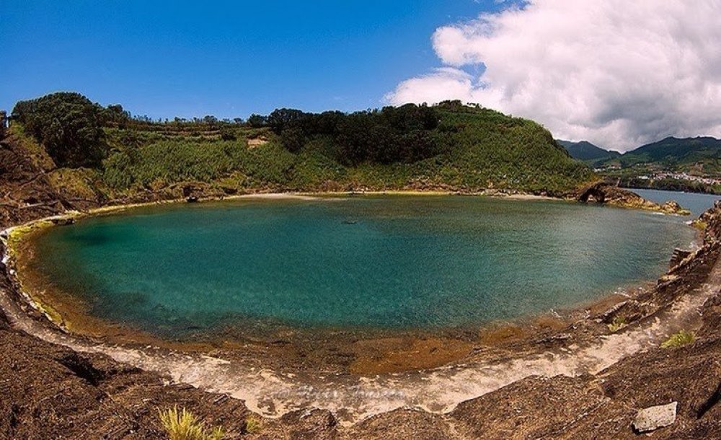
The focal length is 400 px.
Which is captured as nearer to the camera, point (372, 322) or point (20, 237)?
point (372, 322)

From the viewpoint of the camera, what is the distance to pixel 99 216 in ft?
183

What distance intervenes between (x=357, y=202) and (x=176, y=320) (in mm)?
54706

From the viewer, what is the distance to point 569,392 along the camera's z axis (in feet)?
29.6

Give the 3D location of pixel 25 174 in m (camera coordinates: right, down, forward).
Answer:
(-46.84, -6.40, 56.25)

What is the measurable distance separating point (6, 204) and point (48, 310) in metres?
37.6

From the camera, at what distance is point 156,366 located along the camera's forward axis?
12.9m

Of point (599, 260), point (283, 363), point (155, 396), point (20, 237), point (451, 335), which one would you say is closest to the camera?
point (155, 396)

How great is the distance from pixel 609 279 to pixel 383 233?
67.6 feet

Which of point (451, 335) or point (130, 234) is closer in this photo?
point (451, 335)

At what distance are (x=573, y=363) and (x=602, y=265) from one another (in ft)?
68.2

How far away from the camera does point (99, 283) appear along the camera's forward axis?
82.9 ft

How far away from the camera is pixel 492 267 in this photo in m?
28.2

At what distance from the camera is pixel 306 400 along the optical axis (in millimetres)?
11000

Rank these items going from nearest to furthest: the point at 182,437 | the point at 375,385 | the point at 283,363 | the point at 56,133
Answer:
the point at 182,437 → the point at 375,385 → the point at 283,363 → the point at 56,133

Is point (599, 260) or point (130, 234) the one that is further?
point (130, 234)

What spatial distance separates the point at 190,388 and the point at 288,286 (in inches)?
544

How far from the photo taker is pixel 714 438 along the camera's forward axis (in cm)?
485

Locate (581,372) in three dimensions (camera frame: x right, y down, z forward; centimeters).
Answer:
(667, 460, 1213)

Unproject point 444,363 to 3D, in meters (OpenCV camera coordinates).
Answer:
(3.18, 5.42, 15.23)

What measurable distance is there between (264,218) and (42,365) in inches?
1759

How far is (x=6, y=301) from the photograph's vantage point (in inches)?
735

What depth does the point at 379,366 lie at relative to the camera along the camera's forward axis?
15.3 m
